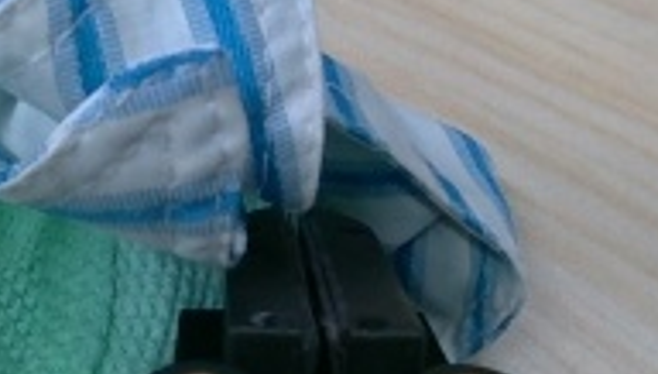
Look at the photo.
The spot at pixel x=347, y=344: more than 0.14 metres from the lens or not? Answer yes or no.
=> no
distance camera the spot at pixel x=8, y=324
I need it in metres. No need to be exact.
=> 0.09 metres from the camera.
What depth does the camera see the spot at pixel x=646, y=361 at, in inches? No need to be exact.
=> 5 inches, roughly.
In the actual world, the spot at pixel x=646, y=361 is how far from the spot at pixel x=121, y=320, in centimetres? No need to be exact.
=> About 8 centimetres apart.
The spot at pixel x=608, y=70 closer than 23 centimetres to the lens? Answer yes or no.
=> yes
